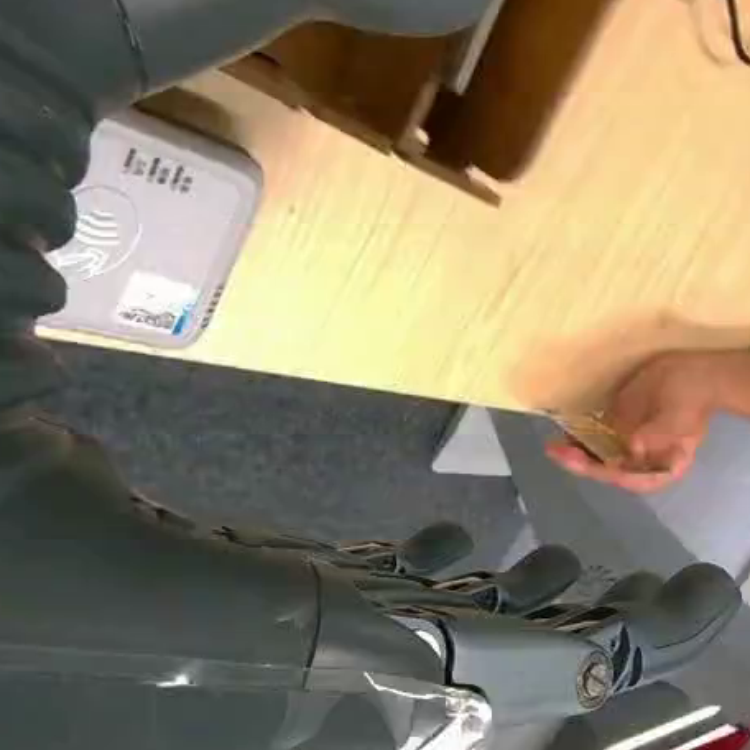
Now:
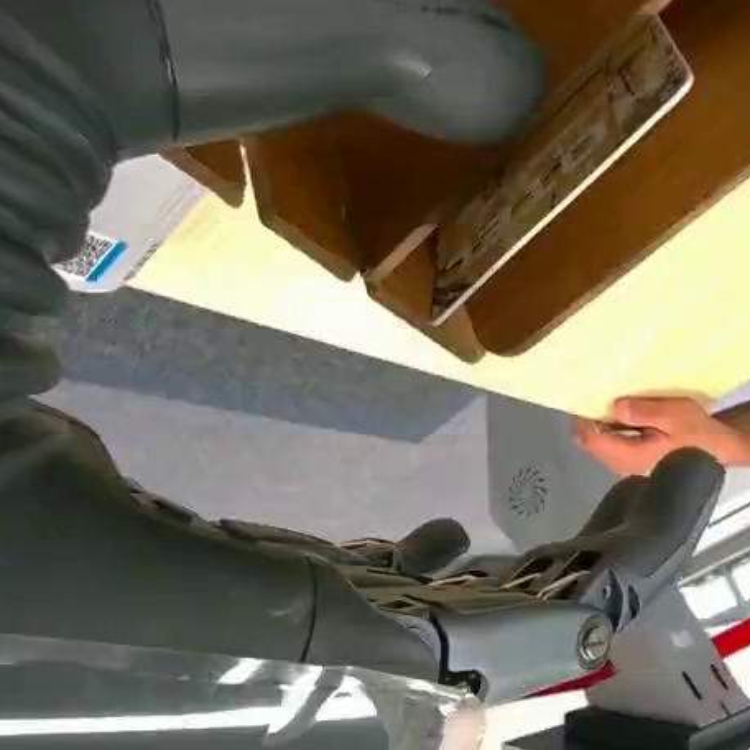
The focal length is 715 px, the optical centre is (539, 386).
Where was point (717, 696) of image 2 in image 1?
out of view
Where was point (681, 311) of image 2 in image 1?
[663, 287]
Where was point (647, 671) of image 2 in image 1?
out of view
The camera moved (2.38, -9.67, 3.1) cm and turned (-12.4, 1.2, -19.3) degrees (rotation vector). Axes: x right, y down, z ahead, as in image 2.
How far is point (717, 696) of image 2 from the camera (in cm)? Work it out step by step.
Same point in image 1: out of view, so can't triangulate
Estimated depth ≈ 111.7 cm
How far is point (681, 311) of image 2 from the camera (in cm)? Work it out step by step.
Same point in image 1: (663, 287)
Lens distortion: small
Corrected for the turn = (663, 287) rotated by (12.4, -1.2, 19.3) degrees = (707, 173)
Shift in y = 173 - 311 = -138 px
Pixels from centre = 173 - 386 = -213 px
Depth = (focal length * move down - pixels from centre * move ahead) / shift = (715 * (-9.67) - (-213) * 3.1) / (-138) = (-6914.05 - (-660.3)) / (-138) = -6253.75 / (-138) = 45.3 cm
